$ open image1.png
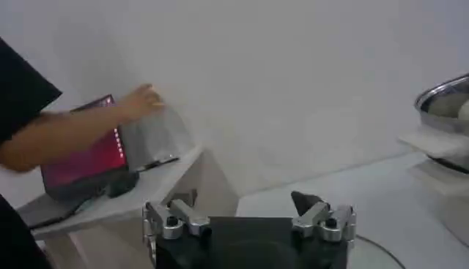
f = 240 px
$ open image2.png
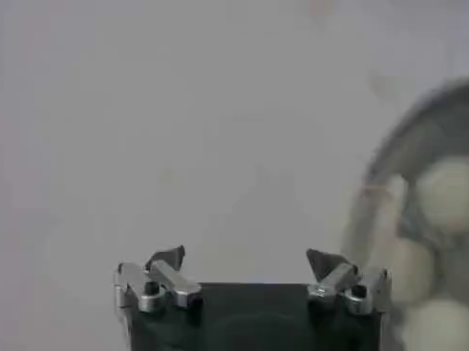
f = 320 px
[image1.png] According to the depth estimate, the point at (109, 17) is 739 mm from the camera.
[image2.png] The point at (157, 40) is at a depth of 634 mm.
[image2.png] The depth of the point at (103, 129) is 618 mm.
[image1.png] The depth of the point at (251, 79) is 704 mm.
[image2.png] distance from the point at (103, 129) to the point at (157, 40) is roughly 209 mm
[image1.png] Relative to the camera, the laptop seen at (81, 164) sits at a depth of 822 mm.
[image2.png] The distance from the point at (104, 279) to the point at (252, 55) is 527 mm.
